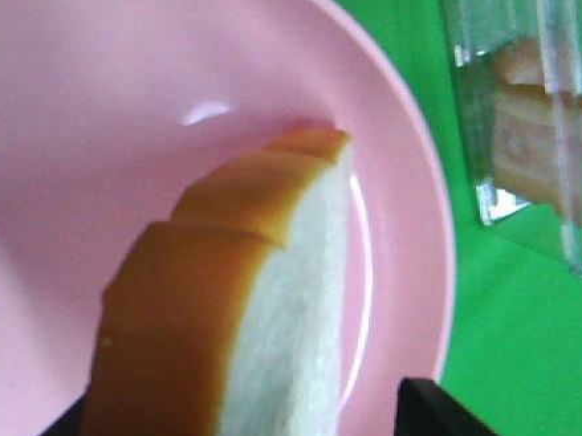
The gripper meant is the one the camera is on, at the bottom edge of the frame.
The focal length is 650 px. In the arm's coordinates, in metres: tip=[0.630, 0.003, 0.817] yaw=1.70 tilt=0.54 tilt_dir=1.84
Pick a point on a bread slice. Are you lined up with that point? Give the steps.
Bread slice: pixel (210, 424)
Where the gripper would land: (116, 300)
Offset right in the picture ≈ -0.024 m (measured in the arm's xy plane; from this camera angle, the point appears right of the landing spot)
Offset up in the picture ≈ 0.023 m (measured in the arm's xy plane; from this camera angle, the point appears below the landing spot)
Picture right, in the arm's axes = (cos(yaw), sin(yaw)) = (cos(1.70), sin(1.70)) = (-0.129, 0.992)
Picture up, in the arm's axes = (-sin(yaw), cos(yaw)) = (-0.992, -0.129)
Move = offset right · picture right + offset up · picture up = -0.024 · (-0.129, 0.992) + 0.023 · (-0.992, -0.129) = (-0.020, -0.027) m
New position = tip + move = (0.630, 0.003) + (-0.020, -0.027) = (0.610, -0.024) m
Length of the move = √((-0.020)² + (-0.027)²) = 0.034 m
Lined up (within 0.02 m)? 0.034 ≥ 0.02, so no
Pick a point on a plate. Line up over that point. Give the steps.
Plate: pixel (32, 111)
Where the gripper would land: (116, 300)
Offset right in the picture ≈ -0.018 m
Offset up in the picture ≈ 0.053 m
Picture right, in the arm's axes = (cos(yaw), sin(yaw)) = (cos(1.70), sin(1.70)) = (-0.129, 0.992)
Picture up, in the arm's axes = (-sin(yaw), cos(yaw)) = (-0.992, -0.129)
Move = offset right · picture right + offset up · picture up = -0.018 · (-0.129, 0.992) + 0.053 · (-0.992, -0.129) = (-0.050, -0.025) m
New position = tip + move = (0.630, 0.003) + (-0.050, -0.025) = (0.580, -0.022) m
Length of the move = √((-0.050)² + (-0.025)²) = 0.056 m
Already lined up (within 0.02 m)? 0.056 ≥ 0.02, so no
